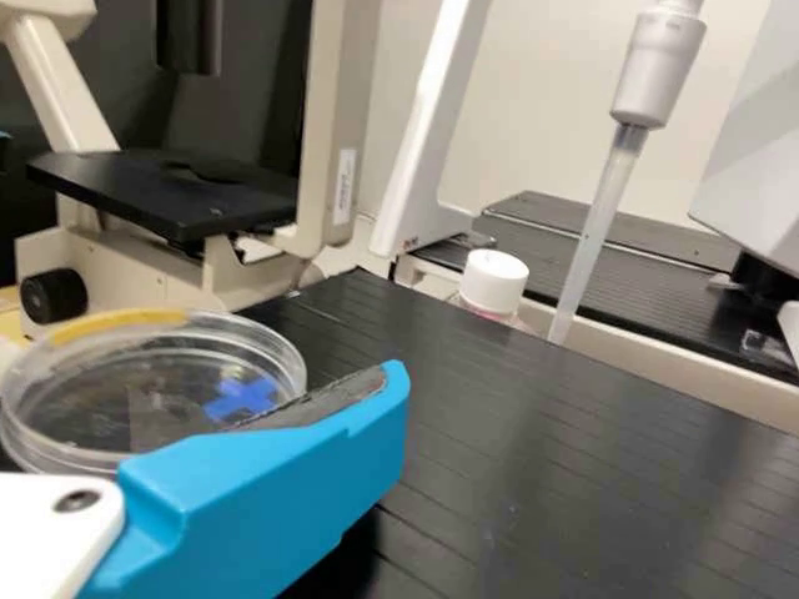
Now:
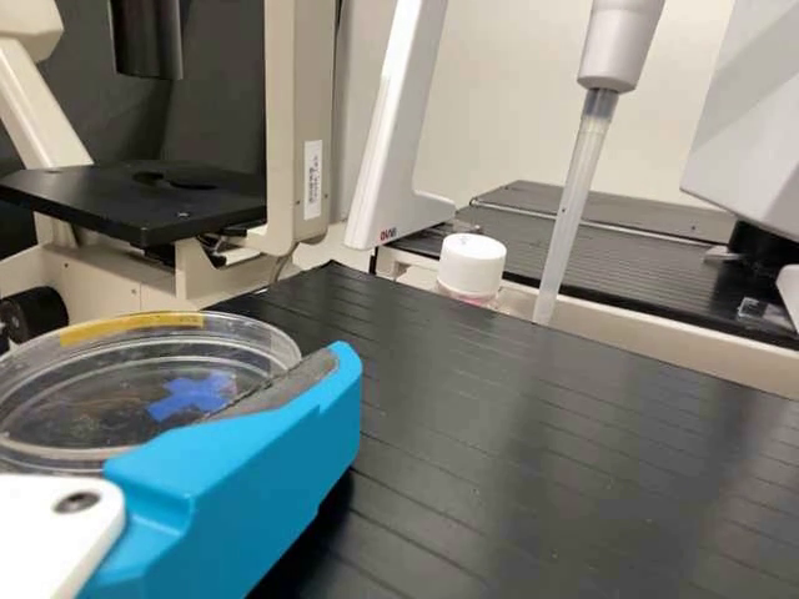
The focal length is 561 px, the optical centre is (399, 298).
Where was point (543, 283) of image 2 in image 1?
[561, 304]
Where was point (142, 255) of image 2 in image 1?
[166, 244]
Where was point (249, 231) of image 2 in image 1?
[276, 231]
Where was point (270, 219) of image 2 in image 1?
[300, 221]
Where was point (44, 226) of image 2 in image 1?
[69, 207]
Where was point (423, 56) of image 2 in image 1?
[458, 74]
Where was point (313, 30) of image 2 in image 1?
[358, 44]
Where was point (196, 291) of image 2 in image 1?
[222, 285]
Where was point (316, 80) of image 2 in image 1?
[356, 91]
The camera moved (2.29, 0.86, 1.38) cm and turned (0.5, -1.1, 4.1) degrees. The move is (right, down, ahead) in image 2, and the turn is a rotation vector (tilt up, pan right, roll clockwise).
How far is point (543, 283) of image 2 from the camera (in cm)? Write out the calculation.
Same point in image 1: (561, 304)
Lens distortion: small
Corrected for the turn = (561, 304) rotated by (-0.5, 1.1, -4.1) degrees = (573, 297)
Parallax in x = 573 - 543 = 30 px
Pixels from centre = 573 - 399 = 174 px
Depth = (focal length * move right - pixels from centre * move ahead) / parallax = (561 * 2.29 - 174 * 1.38) / 30 = (1284.69 - 240.12) / 30 = 1044.57 / 30 = 34.8 cm
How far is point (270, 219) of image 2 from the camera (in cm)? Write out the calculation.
Same point in image 1: (300, 221)
Lens distortion: small
Corrected for the turn = (300, 221) rotated by (-0.5, 1.1, -4.1) degrees = (306, 233)
Parallax in x = 306 - 270 = 36 px
Pixels from centre = 306 - 399 = -93 px
Depth = (focal length * move right - pixels from centre * move ahead) / parallax = (561 * 2.29 - (-93) * 1.38) / 36 = (1284.69 - (-128.34)) / 36 = 1413.03 / 36 = 39.3 cm
